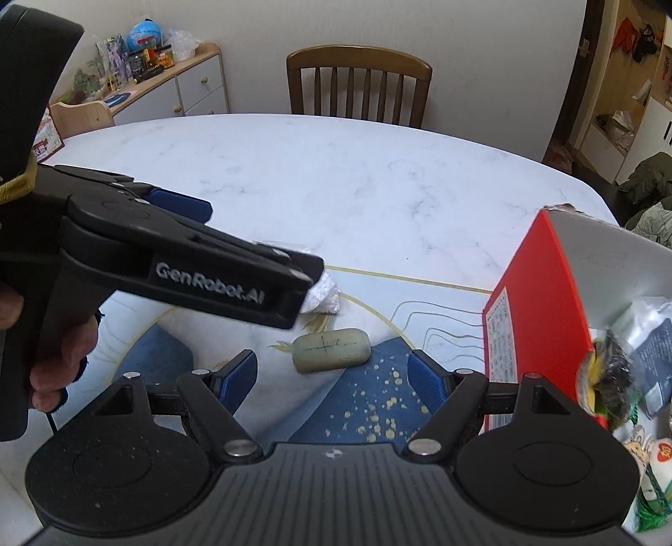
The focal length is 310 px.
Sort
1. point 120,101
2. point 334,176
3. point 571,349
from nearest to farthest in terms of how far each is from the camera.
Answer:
point 571,349 < point 334,176 < point 120,101

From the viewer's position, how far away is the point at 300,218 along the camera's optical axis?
297 millimetres

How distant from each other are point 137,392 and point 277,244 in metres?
0.216

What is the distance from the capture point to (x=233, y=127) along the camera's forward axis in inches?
17.13

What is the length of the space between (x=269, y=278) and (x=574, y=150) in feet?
10.365

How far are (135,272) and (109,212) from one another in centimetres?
2.0

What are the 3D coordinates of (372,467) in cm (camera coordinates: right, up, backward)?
(0.7, -3.5, -5.1)

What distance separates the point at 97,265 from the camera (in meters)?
0.070

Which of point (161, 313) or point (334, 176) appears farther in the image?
point (334, 176)

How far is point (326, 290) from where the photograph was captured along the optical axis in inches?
8.69

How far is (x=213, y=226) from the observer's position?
0.293 metres

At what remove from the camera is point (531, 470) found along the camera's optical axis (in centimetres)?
4.3

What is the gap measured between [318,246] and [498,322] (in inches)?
6.35

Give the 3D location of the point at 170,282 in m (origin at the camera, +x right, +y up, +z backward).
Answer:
(-0.047, -0.001, -0.083)

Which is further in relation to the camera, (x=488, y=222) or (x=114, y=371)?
(x=488, y=222)

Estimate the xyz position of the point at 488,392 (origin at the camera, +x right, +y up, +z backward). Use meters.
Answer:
(0.049, -0.035, -0.085)

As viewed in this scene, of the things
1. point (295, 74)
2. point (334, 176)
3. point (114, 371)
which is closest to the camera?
point (114, 371)

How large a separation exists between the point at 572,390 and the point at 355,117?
105.8 centimetres

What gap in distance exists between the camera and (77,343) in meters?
0.104

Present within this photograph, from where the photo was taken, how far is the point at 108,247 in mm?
70

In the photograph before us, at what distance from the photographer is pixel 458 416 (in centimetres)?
6.7

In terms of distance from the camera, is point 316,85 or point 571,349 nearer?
point 571,349

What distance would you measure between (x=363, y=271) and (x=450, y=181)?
0.181 metres
